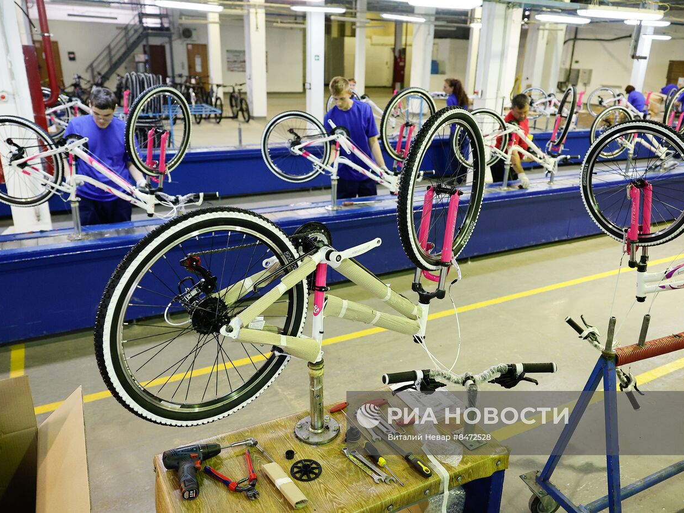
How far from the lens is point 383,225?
4.90 meters

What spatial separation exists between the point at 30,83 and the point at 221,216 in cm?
413

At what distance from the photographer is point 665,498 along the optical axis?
2553 millimetres

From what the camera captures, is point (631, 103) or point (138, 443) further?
point (631, 103)

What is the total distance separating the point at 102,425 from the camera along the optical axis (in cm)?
301

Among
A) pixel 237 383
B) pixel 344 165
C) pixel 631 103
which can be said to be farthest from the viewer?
pixel 631 103

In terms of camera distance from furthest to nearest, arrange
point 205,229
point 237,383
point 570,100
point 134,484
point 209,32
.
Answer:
point 570,100
point 209,32
point 237,383
point 134,484
point 205,229

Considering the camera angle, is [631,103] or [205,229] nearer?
[205,229]

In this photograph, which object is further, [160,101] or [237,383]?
[160,101]

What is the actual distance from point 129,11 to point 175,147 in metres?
13.8

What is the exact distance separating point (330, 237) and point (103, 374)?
0.84 metres

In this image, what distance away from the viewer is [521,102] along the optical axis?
5.82 m

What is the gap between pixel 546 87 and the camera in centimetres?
1808

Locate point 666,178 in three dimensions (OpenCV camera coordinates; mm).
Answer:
(3722, -896, 6075)

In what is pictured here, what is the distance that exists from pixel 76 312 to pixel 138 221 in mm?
816

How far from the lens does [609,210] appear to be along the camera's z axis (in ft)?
20.7

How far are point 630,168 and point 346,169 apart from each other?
17.7 ft

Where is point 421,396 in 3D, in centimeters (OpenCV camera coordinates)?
(33, 58, 220)

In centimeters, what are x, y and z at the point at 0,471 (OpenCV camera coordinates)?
(-127, 80, 198)

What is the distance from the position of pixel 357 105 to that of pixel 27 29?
11.0 ft

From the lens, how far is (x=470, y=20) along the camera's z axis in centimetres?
1090

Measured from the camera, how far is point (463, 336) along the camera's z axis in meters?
4.09

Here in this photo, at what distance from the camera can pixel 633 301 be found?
4.70 m
